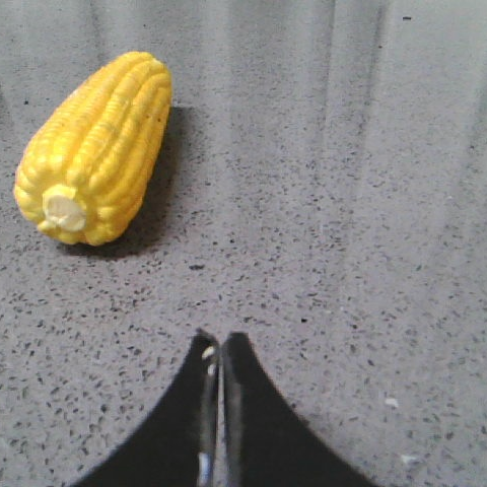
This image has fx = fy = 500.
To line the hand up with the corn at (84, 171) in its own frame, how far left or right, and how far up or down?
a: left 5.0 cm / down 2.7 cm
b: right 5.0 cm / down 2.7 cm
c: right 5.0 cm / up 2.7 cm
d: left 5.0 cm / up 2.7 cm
d
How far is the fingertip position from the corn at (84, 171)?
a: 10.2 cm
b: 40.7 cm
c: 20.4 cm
a
